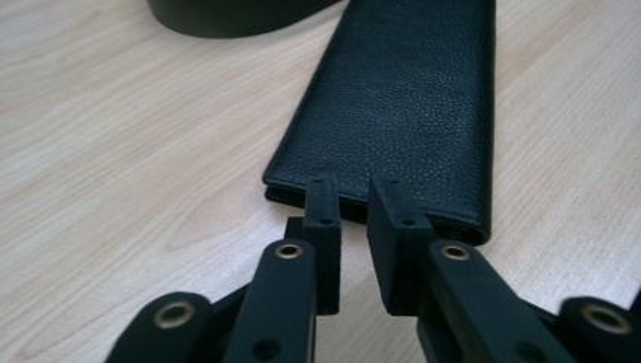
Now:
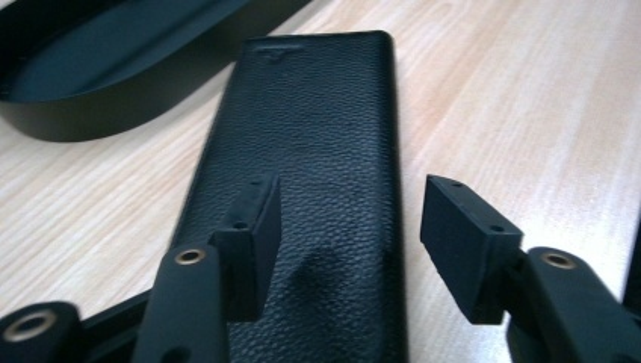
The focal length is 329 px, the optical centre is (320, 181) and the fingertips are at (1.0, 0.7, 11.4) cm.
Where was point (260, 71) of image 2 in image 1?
[377, 2]
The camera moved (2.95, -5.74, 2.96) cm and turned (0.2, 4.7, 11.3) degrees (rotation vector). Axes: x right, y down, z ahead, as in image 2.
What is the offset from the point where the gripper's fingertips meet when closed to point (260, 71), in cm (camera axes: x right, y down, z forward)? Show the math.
In image 1: (377, 2)
Lens distortion: small
Corrected for the turn = (377, 2) rotated by (-0.2, -4.7, -11.3) degrees = (314, 0)
Shift in y = 0 - 71 = -71 px
Pixels from centre = 0 - 181 = -181 px
Depth = (focal length × move down - pixels from centre × move ahead) / shift = (329 × (-5.74) - (-181) × 2.96) / (-71) = (-1888.46 - (-535.76)) / (-71) = -1352.7 / (-71) = 19.1 cm
Right of the camera = (x - centre x) × depth / focal length = (260 - 320) × 19.1 / 329 = -3.5 cm
Down from the camera = (y - centre y) × depth / focal length = (71 - 181) × 19.1 / 329 = -6.4 cm
From the fingertips = (right, down, depth) - fingertips = (-3.5, -6.4, 19.1) - (1.0, 0.7, 11.4) = (-4.5, -7.1, 7.7) cm
Between the fingers? no
